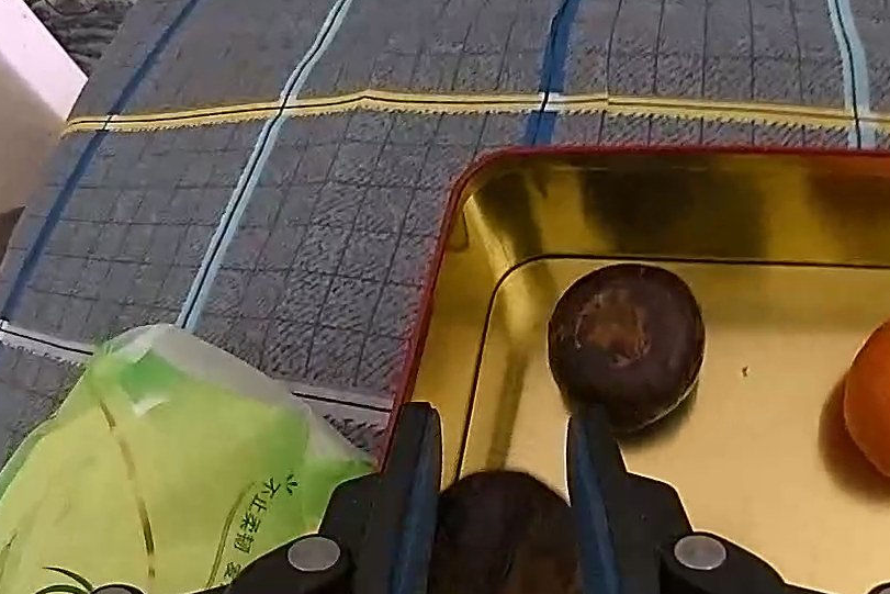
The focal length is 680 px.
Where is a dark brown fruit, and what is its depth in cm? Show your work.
Pixel: (627, 331)
Opposite edges: (558, 384), (697, 304)
Span in the image = sqrt((697 - 558)**2 + (384 - 304)**2) = 160 px
Real span ~ 3.6 cm
Distance = focal length * real span / span in the image = 680 * 3.6 / 160 = 15.3 cm
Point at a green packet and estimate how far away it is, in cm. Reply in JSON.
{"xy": [176, 464], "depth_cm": 11.2}
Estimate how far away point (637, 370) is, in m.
0.142
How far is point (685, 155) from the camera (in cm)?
13.7
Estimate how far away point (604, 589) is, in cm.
7.4
